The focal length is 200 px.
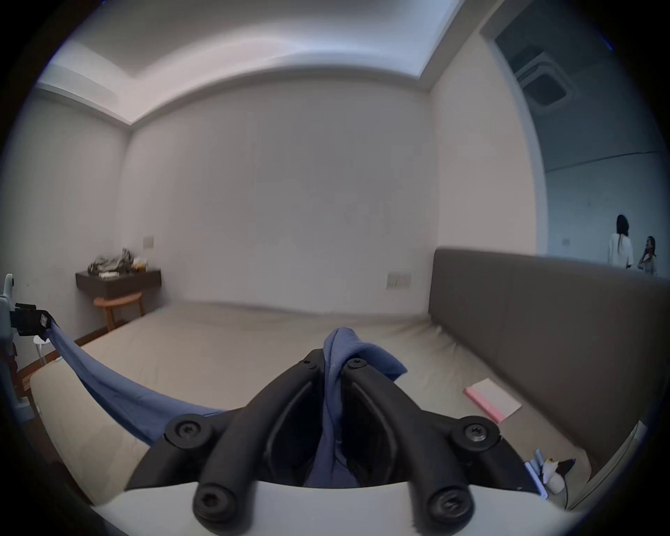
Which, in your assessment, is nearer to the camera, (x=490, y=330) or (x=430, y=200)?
(x=490, y=330)

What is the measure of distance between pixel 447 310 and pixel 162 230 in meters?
2.29

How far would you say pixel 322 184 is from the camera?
4.192 feet

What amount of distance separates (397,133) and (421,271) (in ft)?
3.50

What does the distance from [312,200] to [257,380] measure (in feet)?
3.63

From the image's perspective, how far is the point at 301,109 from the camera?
117.9 centimetres

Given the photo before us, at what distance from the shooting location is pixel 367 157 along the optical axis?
1.25 metres

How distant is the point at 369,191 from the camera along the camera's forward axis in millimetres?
1288

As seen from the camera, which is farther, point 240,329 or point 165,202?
point 165,202

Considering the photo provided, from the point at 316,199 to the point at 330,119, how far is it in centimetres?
64.7

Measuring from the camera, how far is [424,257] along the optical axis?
135.4 cm

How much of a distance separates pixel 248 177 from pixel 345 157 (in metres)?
0.71

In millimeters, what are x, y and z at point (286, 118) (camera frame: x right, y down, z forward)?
(-369, -1136, 1190)

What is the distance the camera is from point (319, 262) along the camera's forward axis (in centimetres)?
134.8

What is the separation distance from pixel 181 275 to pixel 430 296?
1.99 m

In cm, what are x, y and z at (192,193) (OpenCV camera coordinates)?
(-114.6, -60.0, 125.6)

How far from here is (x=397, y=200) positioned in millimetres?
1299

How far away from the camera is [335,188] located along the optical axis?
1283 mm

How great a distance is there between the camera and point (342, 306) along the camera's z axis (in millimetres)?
1389

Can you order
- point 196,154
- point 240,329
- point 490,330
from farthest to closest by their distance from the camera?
point 196,154, point 240,329, point 490,330

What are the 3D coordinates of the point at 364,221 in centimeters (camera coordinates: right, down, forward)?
(20.3, -31.8, 131.7)

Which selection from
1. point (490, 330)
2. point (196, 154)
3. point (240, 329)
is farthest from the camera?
point (196, 154)

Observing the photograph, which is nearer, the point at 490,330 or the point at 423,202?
the point at 490,330
